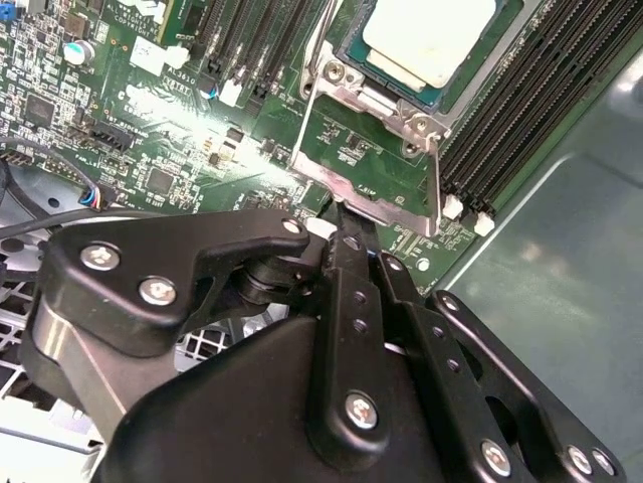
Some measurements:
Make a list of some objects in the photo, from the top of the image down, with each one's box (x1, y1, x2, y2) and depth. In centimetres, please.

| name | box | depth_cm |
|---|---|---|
| green motherboard | [0, 0, 642, 295] | 17.3 |
| black memory slot | [456, 0, 603, 191] | 18.0 |
| black memory slot | [239, 0, 282, 74] | 16.6 |
| black memory slot | [195, 0, 227, 55] | 15.8 |
| black memory slot | [264, 0, 313, 84] | 16.8 |
| black memory slot | [441, 1, 584, 182] | 18.7 |
| black memory slot | [484, 7, 643, 199] | 17.2 |
| black chip | [64, 13, 89, 39] | 15.8 |
| cylindrical capacitor | [63, 40, 94, 65] | 15.8 |
| black chip | [24, 94, 55, 127] | 17.7 |
| black chip | [227, 128, 244, 143] | 18.5 |
| black cable | [0, 136, 98, 190] | 18.4 |
| black chip | [261, 139, 276, 154] | 19.0 |
| black cable | [6, 167, 49, 219] | 19.2 |
| black chip | [147, 168, 175, 195] | 19.7 |
| black cable | [0, 208, 164, 239] | 19.0 |

